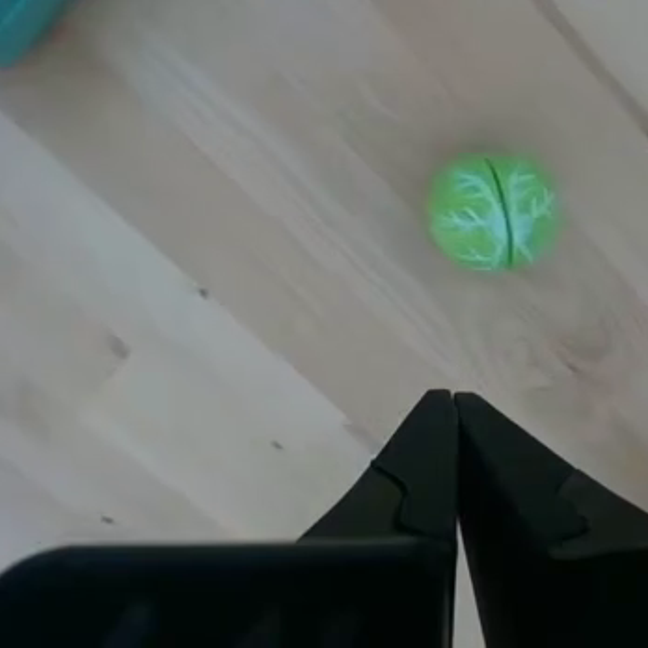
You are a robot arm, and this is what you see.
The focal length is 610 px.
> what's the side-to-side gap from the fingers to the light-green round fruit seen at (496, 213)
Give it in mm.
Right 25 mm.
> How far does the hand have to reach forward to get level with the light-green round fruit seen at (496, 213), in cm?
13.2 cm.
